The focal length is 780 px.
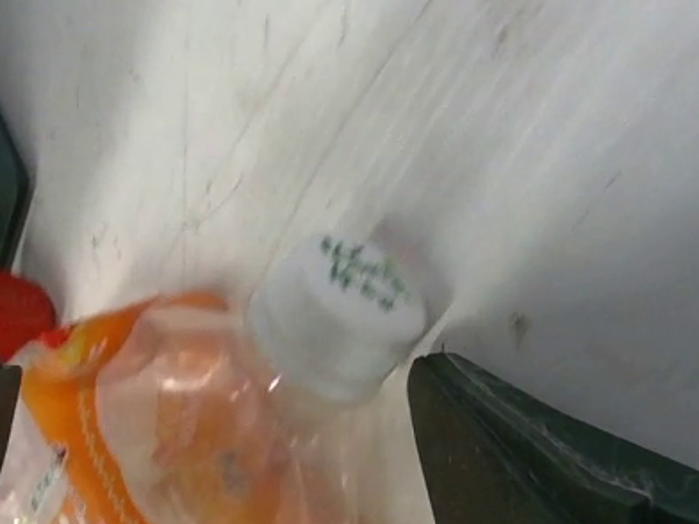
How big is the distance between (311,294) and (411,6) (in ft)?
0.196

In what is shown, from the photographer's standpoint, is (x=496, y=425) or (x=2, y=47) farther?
(x=2, y=47)

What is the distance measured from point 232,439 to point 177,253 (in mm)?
75

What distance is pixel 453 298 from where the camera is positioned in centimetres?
15.3

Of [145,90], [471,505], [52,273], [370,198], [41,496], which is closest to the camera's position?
[471,505]

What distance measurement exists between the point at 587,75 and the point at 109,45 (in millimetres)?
161

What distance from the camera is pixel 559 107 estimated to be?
135mm

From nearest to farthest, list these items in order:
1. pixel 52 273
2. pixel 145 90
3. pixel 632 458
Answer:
pixel 632 458, pixel 145 90, pixel 52 273

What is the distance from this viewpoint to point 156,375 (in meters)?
0.161

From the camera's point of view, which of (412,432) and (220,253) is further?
(220,253)

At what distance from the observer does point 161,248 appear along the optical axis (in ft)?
0.740

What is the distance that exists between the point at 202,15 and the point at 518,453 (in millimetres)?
147

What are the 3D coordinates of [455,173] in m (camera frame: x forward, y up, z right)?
(0.150, 0.017, 0.019)

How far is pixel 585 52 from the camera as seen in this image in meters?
0.131

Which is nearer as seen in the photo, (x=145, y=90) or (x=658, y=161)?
(x=658, y=161)

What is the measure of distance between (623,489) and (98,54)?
0.697 feet

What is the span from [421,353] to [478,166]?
0.039m

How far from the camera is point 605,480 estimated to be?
0.088 m

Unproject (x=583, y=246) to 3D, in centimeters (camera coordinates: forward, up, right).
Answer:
(13.4, 0.2, 3.7)

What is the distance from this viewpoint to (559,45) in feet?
0.439

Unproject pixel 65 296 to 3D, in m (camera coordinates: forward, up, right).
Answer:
(0.275, -0.013, -0.106)

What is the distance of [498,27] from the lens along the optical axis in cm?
14.1

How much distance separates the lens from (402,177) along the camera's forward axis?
15.9 centimetres
